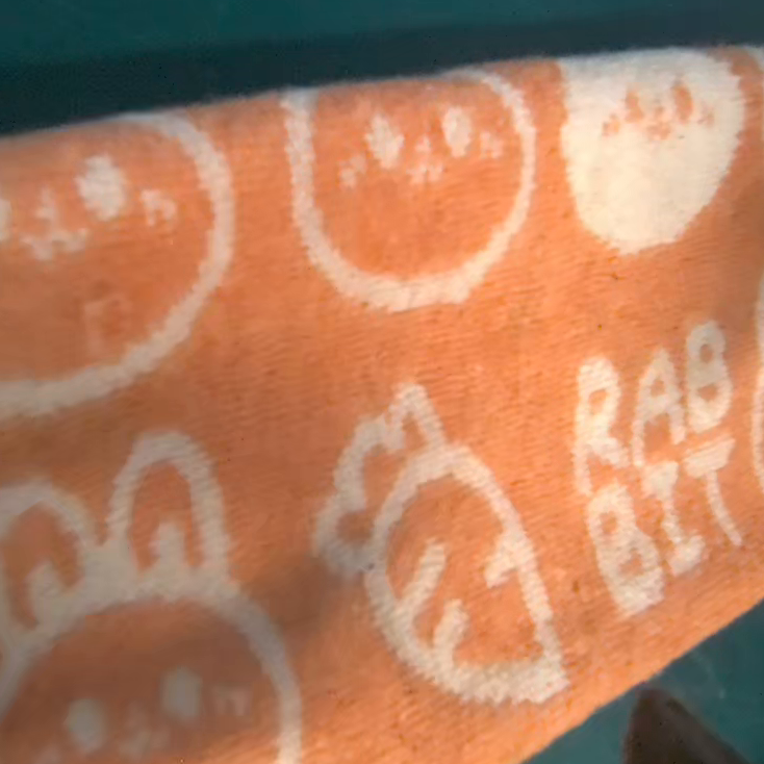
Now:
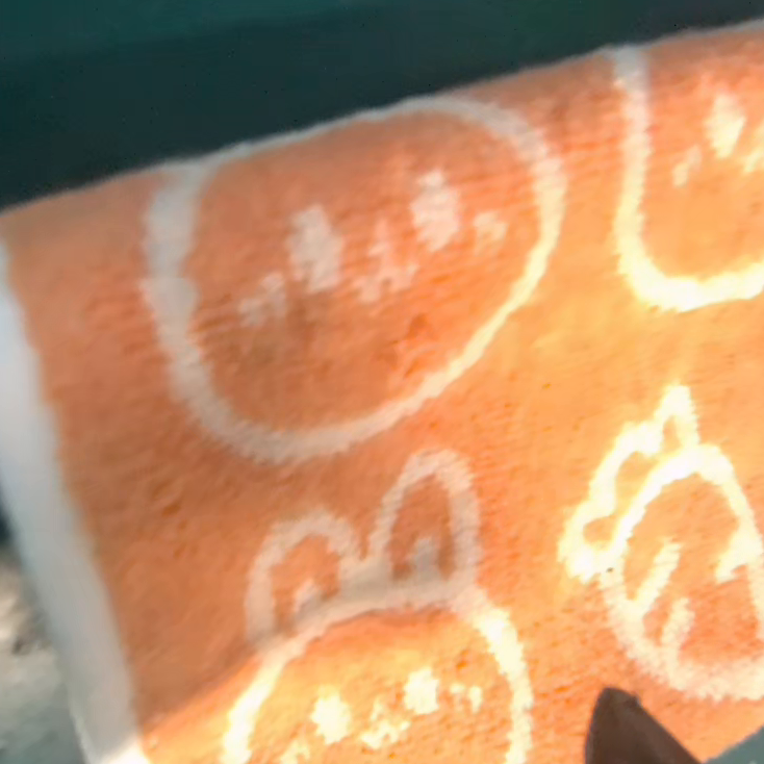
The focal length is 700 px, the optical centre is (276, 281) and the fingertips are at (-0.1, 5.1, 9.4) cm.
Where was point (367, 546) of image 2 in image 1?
[105, 530]
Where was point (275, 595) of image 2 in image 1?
[6, 576]
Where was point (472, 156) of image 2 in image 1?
[138, 147]
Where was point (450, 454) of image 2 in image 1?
[180, 436]
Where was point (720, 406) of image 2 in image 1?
[460, 407]
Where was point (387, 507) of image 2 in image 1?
[121, 488]
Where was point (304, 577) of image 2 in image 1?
[38, 558]
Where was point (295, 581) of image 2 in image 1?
[27, 561]
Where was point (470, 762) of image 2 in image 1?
out of view
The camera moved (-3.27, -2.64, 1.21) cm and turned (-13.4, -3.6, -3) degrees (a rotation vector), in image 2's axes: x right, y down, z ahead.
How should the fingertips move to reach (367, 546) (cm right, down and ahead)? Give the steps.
Match in image 1: (105, 530)
Lens distortion: small
Without the rotation = (105, 530) rotated by (13.4, 3.6, 3) degrees = (151, 347)
Disparity in x = 151 - 367 = -216 px
Pixels from centre = 151 - 276 = -125 px
Depth = (focal length * move right - pixels from centre * move ahead) / disparity = (700 * (-3.27) - (-125) * 1.21) / (-216) = (-2289 - (-151.25)) / (-216) = -2137.75 / (-216) = 9.9 cm
Right of the camera ≈ 1.3 cm
Down from the camera ≈ 3.5 cm
Offset = (right, down, depth) - fingertips = (1.3, 3.5, 9.9) - (-0.1, 5.1, 9.4) = (1.4, -1.6, 0.5) cm
Is that point where the fingertips would close? maybe
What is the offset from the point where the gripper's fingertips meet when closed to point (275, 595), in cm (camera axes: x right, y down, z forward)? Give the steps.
Match in image 1: (6, 576)
Lens distortion: small
Without the rotation = (6, 576) rotated by (13.4, 3.6, 3) degrees = (61, 382)
Disparity in x = 61 - 275 = -214 px
Pixels from centre = 61 - 276 = -215 px
Depth = (focal length * move right - pixels from centre * move ahead) / disparity = (700 * (-3.27) - (-215) * 1.21) / (-214) = (-2289 - (-260.15)) / (-214) = -2028.85 / (-214) = 9.5 cm
Right of the camera ≈ 0.0 cm
Down from the camera ≈ 4.0 cm
Offset = (right, down, depth) - fingertips = (0.0, 4.0, 9.5) - (-0.1, 5.1, 9.4) = (0.1, -1.1, 0.1) cm
Is that point where the fingertips would close? maybe
